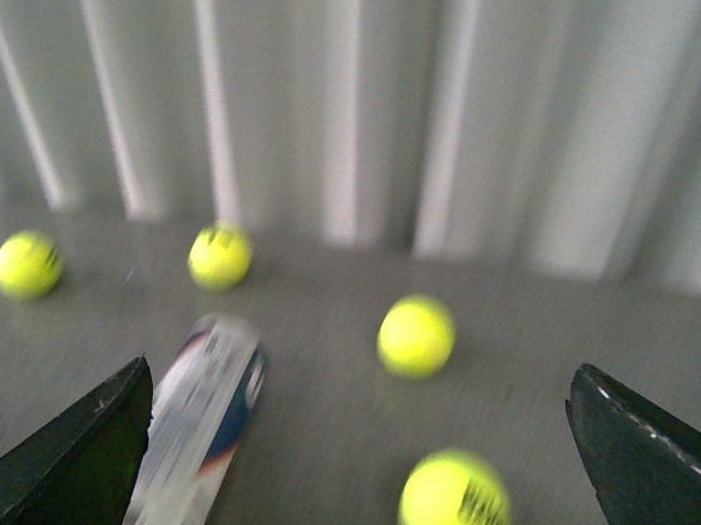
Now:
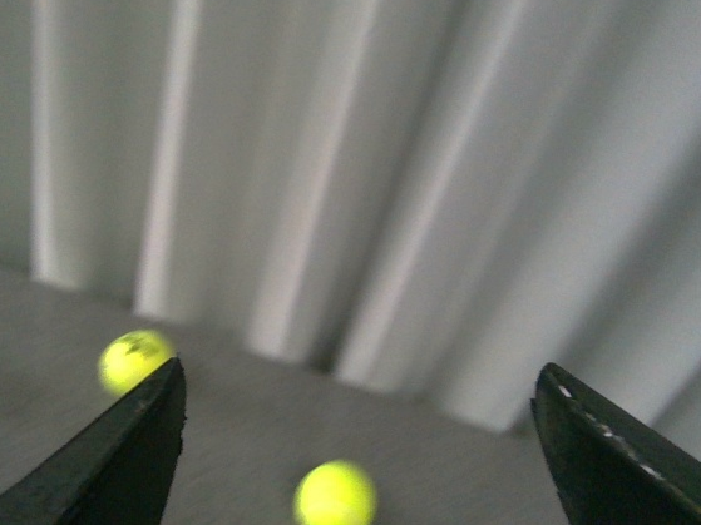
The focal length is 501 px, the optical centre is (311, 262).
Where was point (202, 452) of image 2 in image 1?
[290, 320]
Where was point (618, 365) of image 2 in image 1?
out of view
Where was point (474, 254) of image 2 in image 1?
[532, 87]
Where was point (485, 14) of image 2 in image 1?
out of view
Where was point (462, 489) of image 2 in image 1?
[555, 327]
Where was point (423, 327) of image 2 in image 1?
[492, 180]
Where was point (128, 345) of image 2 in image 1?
[208, 236]
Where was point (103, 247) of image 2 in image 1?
[178, 171]
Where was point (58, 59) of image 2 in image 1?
out of view
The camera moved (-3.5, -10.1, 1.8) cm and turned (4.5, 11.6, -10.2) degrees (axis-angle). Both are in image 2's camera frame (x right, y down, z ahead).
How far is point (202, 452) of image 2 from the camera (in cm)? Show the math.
Match in image 1: (290, 320)
Lens distortion: small
Corrected for the turn = (290, 320) rotated by (-4.5, -11.6, 10.2) degrees = (172, 349)
Disparity in y = 349 - 452 = -103 px
Pixels from centre = 349 - 262 = 87 px
Depth = (focal length * move down - pixels from centre * move ahead) / disparity = (501 * (-10.1) - 87 * 1.8) / (-103) = (-5060.1 - 156.6) / (-103) = -5216.7 / (-103) = 50.6 cm
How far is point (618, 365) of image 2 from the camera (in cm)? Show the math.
Match in image 1: out of view, so can't triangulate
Estimated depth ≈ 60.7 cm
